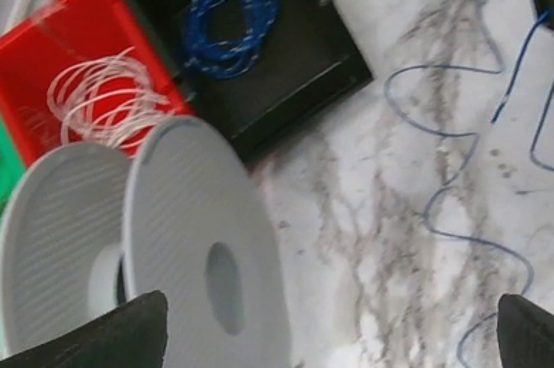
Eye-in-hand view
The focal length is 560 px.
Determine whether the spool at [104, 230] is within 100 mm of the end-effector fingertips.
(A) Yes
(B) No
(B)
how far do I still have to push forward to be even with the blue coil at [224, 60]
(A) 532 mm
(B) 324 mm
(B)
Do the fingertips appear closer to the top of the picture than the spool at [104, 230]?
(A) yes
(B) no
(B)
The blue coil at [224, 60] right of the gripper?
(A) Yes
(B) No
(B)
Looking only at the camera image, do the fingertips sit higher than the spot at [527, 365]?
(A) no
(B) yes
(B)
